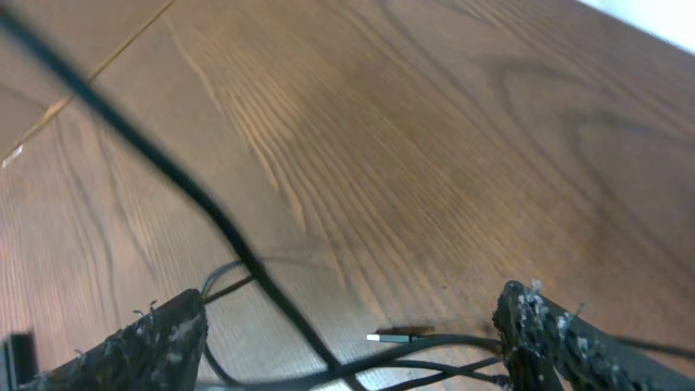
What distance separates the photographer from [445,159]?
1.104 feet

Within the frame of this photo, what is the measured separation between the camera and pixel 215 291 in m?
0.381

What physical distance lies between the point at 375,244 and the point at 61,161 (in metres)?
0.560

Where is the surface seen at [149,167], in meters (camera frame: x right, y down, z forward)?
(-0.271, -0.036, 0.488)

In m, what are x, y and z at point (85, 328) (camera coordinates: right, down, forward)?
(-0.321, 0.167, 0.433)

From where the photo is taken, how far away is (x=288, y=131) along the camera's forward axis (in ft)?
1.373

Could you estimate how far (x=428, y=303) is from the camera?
0.982 ft

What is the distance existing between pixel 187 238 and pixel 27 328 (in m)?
0.277

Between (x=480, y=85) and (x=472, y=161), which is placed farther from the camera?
(x=480, y=85)

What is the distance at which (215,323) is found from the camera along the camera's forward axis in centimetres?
36.8

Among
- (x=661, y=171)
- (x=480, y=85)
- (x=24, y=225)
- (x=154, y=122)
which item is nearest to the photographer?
(x=661, y=171)

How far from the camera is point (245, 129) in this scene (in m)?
0.444

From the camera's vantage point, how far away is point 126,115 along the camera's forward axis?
550 millimetres

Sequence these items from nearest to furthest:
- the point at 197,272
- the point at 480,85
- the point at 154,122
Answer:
the point at 480,85 < the point at 197,272 < the point at 154,122

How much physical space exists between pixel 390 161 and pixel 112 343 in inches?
12.21

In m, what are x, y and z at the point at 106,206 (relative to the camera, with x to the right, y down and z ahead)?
(-0.335, 0.018, 0.494)

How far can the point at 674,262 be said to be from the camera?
0.249m

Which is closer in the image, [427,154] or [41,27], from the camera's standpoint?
[427,154]

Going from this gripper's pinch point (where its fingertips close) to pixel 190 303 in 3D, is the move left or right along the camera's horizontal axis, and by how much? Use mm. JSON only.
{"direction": "left", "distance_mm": 40}

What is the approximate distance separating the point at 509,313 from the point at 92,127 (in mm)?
678

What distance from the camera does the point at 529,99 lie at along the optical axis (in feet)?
1.071

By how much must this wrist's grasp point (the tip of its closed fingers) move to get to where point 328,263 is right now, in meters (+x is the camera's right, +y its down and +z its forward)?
(-0.015, 0.033, 0.249)

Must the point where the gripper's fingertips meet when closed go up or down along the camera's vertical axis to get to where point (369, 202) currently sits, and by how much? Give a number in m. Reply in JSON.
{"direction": "up", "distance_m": 0.026}

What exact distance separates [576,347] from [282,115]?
402 mm

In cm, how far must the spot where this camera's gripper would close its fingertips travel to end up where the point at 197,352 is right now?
4.0

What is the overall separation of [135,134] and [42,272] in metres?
0.235

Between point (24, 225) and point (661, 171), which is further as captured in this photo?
point (24, 225)
